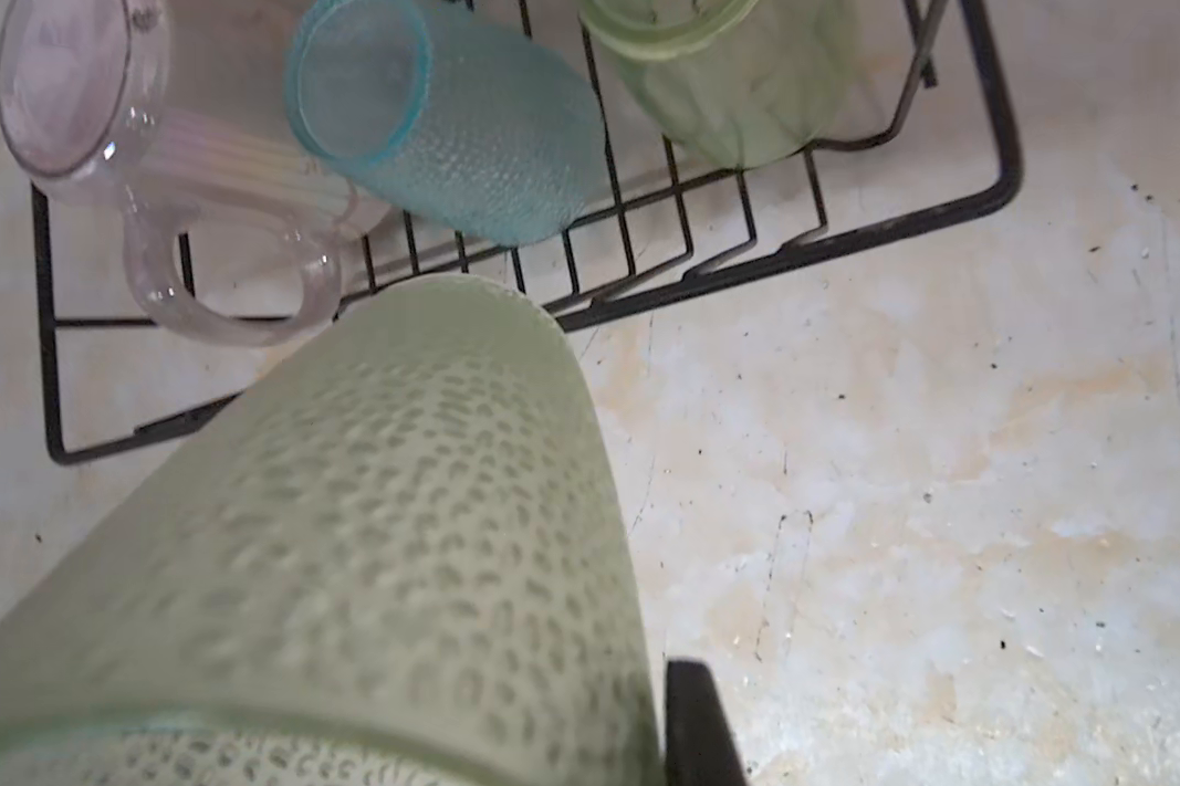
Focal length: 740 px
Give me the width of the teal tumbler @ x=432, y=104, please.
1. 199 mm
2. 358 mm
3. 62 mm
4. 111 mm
3
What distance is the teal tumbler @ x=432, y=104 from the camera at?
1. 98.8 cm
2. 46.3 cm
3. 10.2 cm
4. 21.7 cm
4
